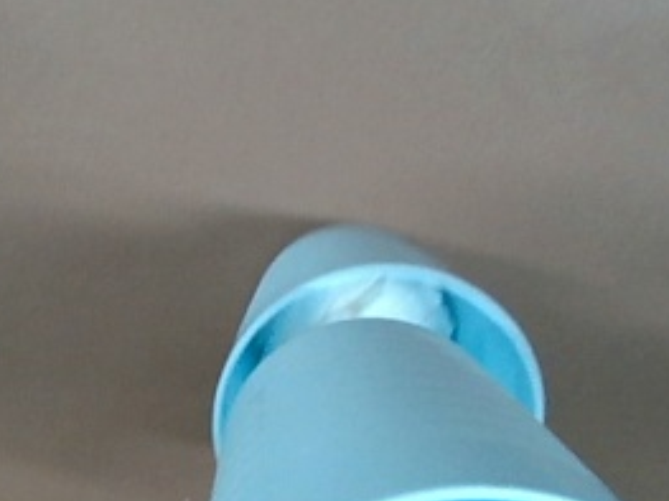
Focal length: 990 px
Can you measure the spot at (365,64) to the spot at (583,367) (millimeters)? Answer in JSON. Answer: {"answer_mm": 118}
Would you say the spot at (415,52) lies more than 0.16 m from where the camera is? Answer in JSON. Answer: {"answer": true}
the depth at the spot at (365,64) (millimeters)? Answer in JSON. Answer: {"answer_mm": 286}
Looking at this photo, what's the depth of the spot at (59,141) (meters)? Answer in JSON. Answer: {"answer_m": 0.285}
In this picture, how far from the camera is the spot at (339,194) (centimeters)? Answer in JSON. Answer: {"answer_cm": 29.6}
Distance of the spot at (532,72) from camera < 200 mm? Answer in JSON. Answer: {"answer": false}
